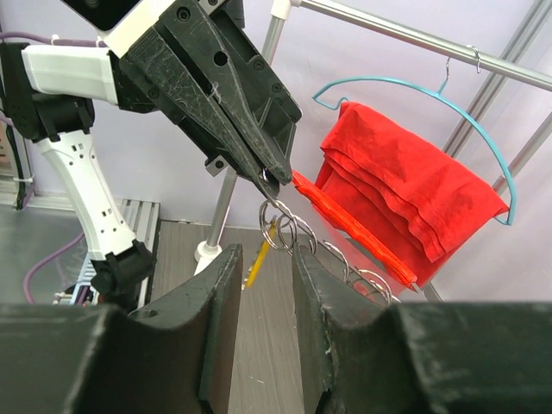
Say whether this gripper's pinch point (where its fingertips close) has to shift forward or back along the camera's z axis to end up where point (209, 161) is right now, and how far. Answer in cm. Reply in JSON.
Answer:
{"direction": "forward", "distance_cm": 9.4}

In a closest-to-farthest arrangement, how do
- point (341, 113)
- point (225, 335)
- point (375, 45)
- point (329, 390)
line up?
point (329, 390)
point (225, 335)
point (341, 113)
point (375, 45)

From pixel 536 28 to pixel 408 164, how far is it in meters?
0.446

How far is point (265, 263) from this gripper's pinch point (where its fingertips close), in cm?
66.8

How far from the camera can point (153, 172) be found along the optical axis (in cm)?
81.7

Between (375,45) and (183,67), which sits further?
(375,45)

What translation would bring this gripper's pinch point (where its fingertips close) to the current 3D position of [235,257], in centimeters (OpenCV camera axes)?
(-1.1, -0.1, -2.5)

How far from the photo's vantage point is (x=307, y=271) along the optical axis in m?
0.107

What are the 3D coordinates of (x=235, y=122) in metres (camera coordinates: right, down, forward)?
(-0.018, -0.046, 0.176)

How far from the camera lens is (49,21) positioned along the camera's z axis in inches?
23.49

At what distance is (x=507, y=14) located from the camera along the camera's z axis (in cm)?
70.2

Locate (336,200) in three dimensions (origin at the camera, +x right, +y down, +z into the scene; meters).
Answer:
(0.137, -0.021, 0.709)

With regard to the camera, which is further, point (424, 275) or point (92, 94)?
point (424, 275)

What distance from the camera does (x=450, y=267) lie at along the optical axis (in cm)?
86.9

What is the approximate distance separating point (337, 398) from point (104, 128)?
0.794 metres

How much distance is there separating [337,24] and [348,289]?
70.3 centimetres

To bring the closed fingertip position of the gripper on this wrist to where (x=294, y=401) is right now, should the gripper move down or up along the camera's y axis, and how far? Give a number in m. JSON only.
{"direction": "down", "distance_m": 0.304}

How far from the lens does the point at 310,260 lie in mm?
120

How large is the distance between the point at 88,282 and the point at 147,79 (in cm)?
56.4

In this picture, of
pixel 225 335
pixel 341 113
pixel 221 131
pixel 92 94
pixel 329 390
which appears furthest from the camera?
pixel 341 113

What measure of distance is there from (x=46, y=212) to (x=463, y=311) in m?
0.894

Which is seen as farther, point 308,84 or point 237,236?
point 237,236

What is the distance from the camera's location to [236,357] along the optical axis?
604 millimetres

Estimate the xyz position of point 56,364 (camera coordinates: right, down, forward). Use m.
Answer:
(-0.020, 0.014, 0.031)

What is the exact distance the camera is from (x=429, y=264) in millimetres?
630

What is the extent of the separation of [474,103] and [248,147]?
85.0 centimetres

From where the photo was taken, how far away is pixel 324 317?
7.1 centimetres
